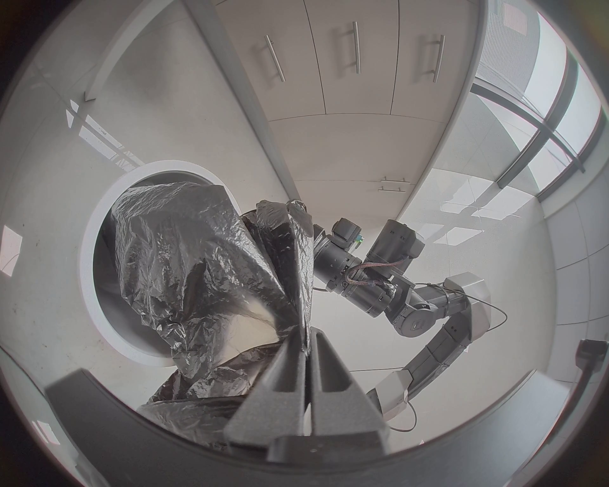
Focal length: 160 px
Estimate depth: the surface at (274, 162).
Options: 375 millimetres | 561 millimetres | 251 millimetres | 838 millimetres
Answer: 838 millimetres
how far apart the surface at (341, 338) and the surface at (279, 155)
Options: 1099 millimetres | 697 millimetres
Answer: 1099 millimetres
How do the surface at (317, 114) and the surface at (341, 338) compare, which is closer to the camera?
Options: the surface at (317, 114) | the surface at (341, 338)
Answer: the surface at (317, 114)
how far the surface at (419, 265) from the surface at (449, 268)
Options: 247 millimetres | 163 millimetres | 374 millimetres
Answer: 247 millimetres
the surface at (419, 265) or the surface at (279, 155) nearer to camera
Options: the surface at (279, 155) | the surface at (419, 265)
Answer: the surface at (279, 155)
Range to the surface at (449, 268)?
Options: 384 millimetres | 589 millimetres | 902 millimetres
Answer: 902 millimetres
